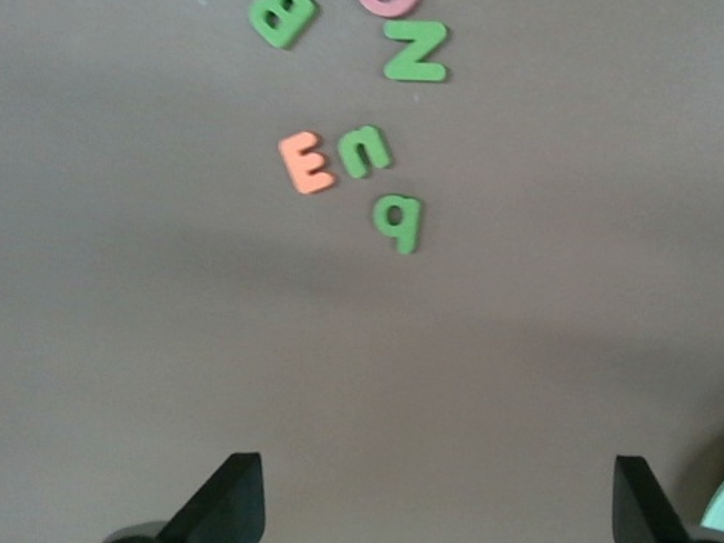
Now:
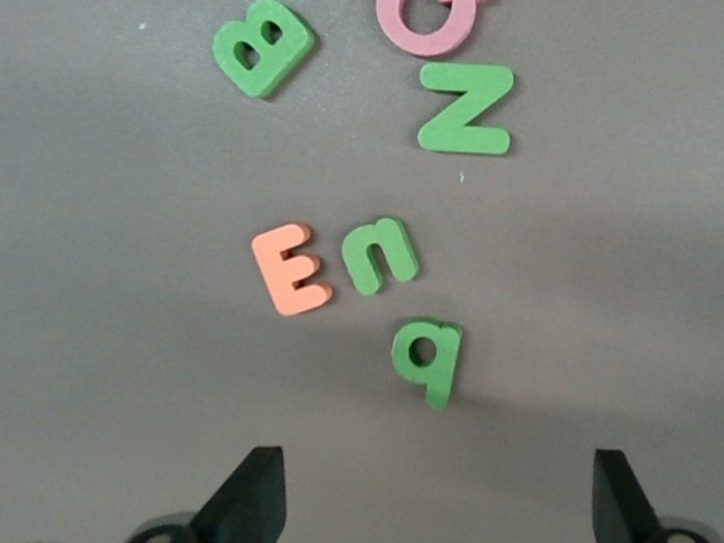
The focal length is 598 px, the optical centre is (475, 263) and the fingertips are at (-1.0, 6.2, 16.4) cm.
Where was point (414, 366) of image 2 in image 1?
[389, 225]
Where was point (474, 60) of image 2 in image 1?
[419, 18]
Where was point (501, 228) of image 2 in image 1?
[443, 131]
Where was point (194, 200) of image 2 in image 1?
[239, 118]
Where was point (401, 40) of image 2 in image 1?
[372, 7]
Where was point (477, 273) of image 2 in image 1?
[429, 162]
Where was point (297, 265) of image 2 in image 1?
[310, 159]
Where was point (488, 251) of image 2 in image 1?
[435, 147]
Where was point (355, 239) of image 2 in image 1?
[347, 140]
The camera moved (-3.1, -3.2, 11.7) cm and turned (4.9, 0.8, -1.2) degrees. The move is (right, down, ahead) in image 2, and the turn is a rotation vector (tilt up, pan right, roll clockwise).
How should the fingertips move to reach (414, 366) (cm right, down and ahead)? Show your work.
In image 1: (389, 225)
Lens distortion: small
Corrected for the turn = (389, 225) rotated by (-4.9, -0.8, 1.2) degrees = (381, 274)
Disparity in y = 274 - 366 = -92 px
Pixels from centre = 274 - 263 = 11 px
Depth = (focal length * move down - pixels from centre * move ahead) / disparity = (598 * (-3.2) - 11 * 11.7) / (-92) = (-1913.6 - 128.7) / (-92) = -2042.3 / (-92) = 22.2 cm
Right of the camera = (x - centre x) * depth / focal length = (414 - 475) * 22.2 / 598 = -2.3 cm
Down from the camera = (y - centre y) * depth / focal length = (366 - 263) * 22.2 / 598 = 3.8 cm
Offset = (right, down, depth) - fingertips = (-2.3, 3.8, 22.2) - (-1.0, 6.2, 16.4) = (-1.3, -2.4, 5.8) cm
Between the fingers? no
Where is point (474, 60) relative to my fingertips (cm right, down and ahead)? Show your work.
In image 1: (419, 18)
Lens distortion: small
Corrected for the turn = (419, 18) rotated by (-4.9, -0.8, 1.2) degrees = (417, 74)
Disparity in x = 417 - 474 = -57 px
Pixels from centre = 417 - 475 = -58 px
Depth = (focal length * move right - pixels from centre * move ahead) / disparity = (598 * (-3.1) - (-58) * 11.7) / (-57) = (-1853.8 - (-678.6)) / (-57) = -1175.2 / (-57) = 20.6 cm
Right of the camera = (x - centre x) * depth / focal length = (474 - 475) * 20.6 / 598 = 0.0 cm
Down from the camera = (y - centre y) * depth / focal length = (60 - 263) * 20.6 / 598 = -7.0 cm
Offset = (right, down, depth) - fingertips = (0.0, -7.0, 20.6) - (-1.0, 6.2, 16.4) = (1.0, -13.2, 4.2) cm
Between the fingers? no
